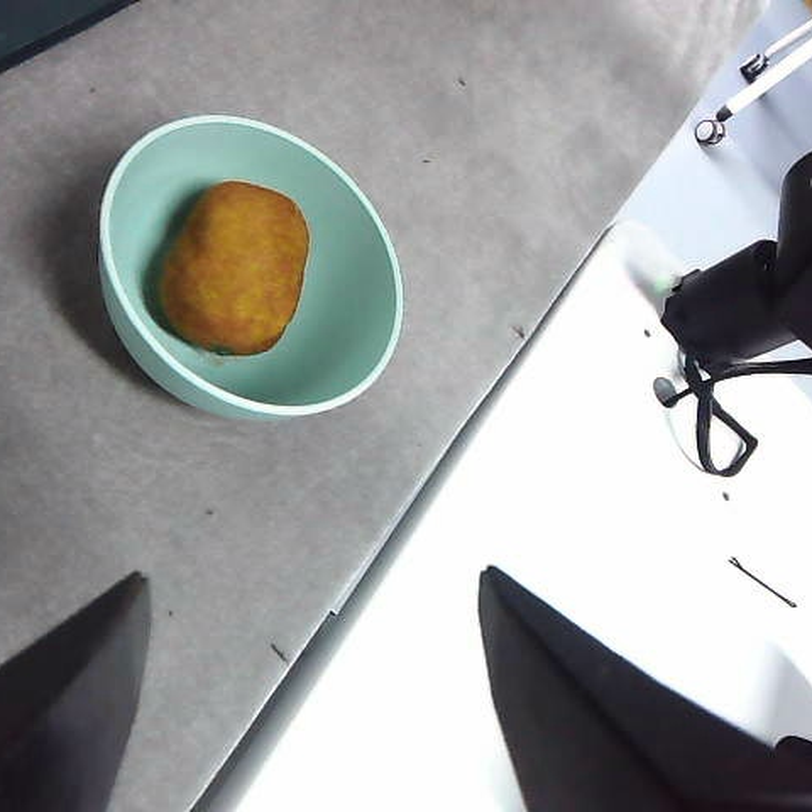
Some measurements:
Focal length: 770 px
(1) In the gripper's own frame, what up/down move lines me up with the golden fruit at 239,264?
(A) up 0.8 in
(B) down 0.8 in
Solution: A
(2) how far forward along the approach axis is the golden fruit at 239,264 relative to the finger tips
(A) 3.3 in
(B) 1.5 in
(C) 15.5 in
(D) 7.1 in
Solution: D
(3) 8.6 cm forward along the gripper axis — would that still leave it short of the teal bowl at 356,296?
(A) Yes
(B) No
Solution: A
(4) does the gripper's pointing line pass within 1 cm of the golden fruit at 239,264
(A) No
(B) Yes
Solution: A
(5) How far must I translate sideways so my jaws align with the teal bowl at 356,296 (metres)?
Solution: Right 0.015 m.
